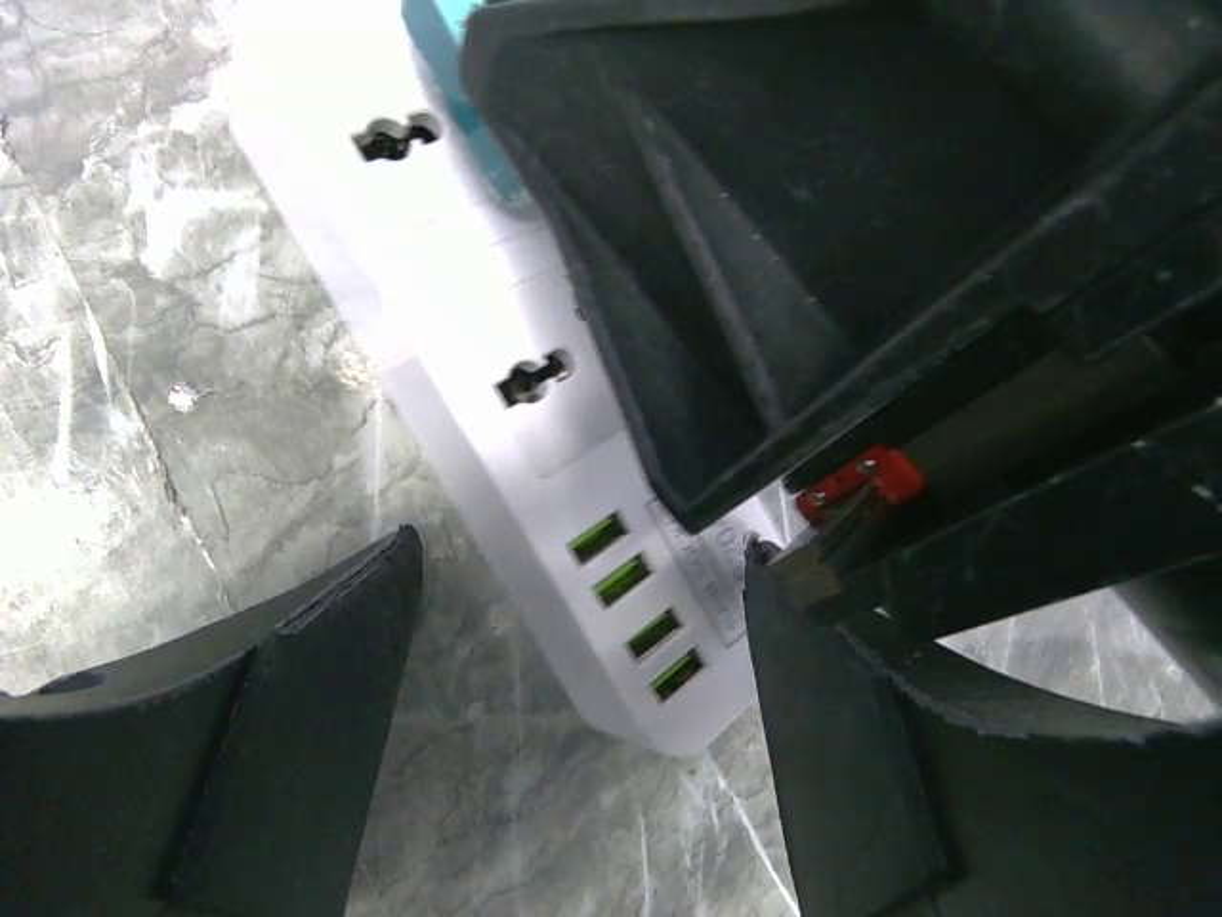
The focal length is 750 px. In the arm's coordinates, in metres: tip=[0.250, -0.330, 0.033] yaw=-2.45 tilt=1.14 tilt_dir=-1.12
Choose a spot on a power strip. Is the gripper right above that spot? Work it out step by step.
Power strip: pixel (447, 285)
Going straight down, the gripper lands at: (578, 552)
Offset right in the picture ≈ -0.033 m
Offset up in the picture ≈ 0.043 m
Picture right, in the arm's axes = (cos(yaw), sin(yaw)) = (cos(-2.45), sin(-2.45)) = (-0.770, -0.638)
Picture up, in the arm's axes = (-sin(yaw), cos(yaw)) = (0.638, -0.770)
Move = offset right × picture right + offset up × picture up = -0.033 × (-0.770, -0.638) + 0.043 × (0.638, -0.770) = (0.053, -0.012) m
New position = tip + move = (0.250, -0.330) + (0.053, -0.012) = (0.303, -0.342) m
Length of the move = √(0.053² + (-0.012)²) = 0.054 m
Lined up (within 0.02 m)? 0.054 ≥ 0.02, so no
